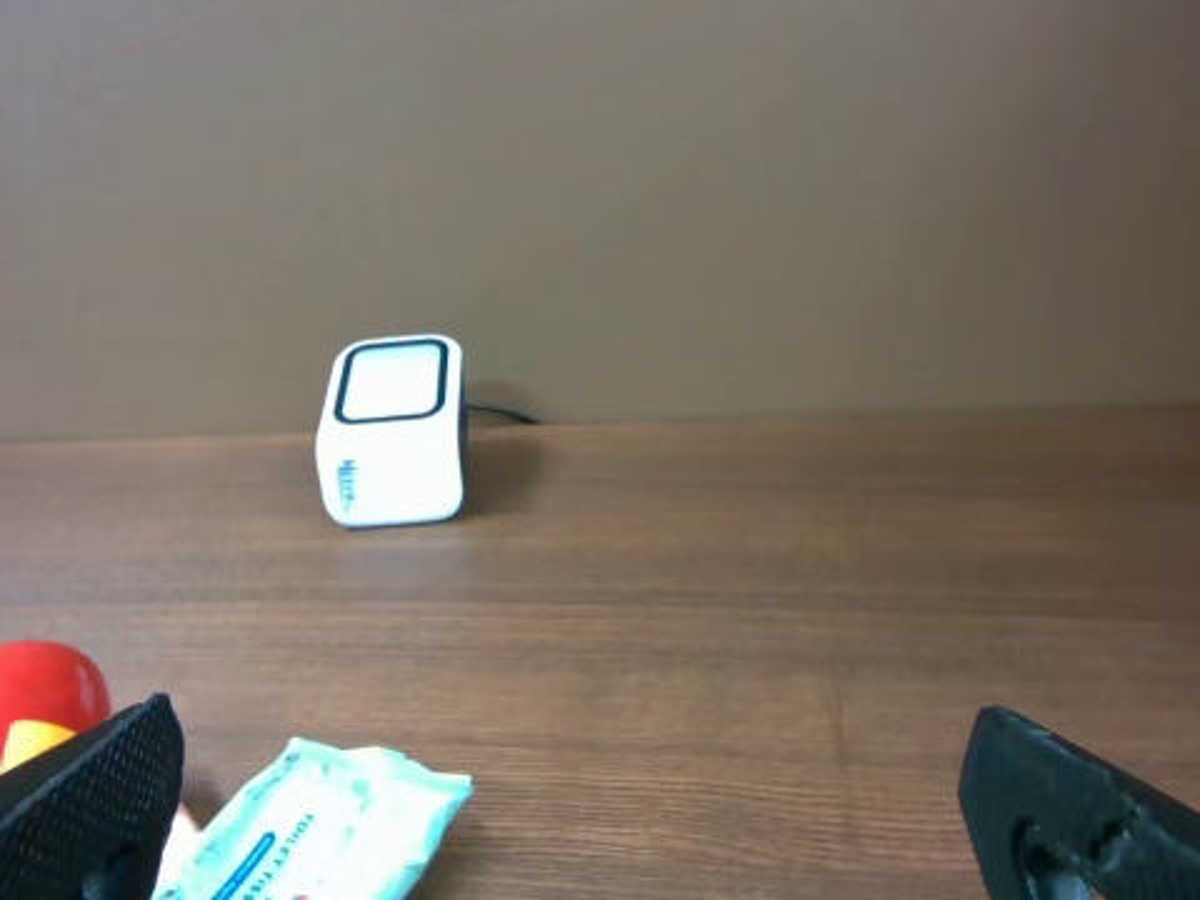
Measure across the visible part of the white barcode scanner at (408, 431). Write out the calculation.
True size ≈ 9.4 cm
Opposite edges: (318, 431), (466, 431)
Apparent size = 466 - 318 = 148 px
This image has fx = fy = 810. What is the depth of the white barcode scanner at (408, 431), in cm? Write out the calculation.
Distance from the camera = focal length × true size / apparent size = 810 × 9.4 / 148 = 51.4 cm
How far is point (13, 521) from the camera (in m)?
0.569
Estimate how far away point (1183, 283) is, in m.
0.551
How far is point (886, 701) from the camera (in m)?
0.351
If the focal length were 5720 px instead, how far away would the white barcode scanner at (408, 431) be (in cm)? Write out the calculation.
Distance from the camera = focal length × true size / apparent size = 5720 × 9.4 / 148 = 363.3 cm
